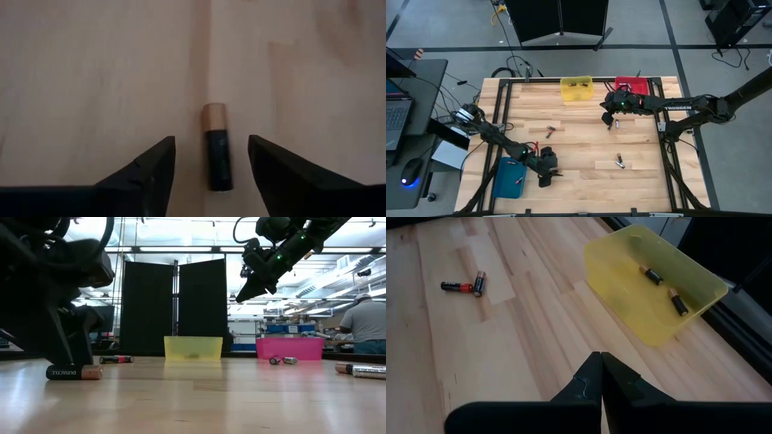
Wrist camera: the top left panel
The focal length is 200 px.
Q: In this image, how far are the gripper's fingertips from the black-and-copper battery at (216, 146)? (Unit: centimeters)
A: 0.4 cm away.
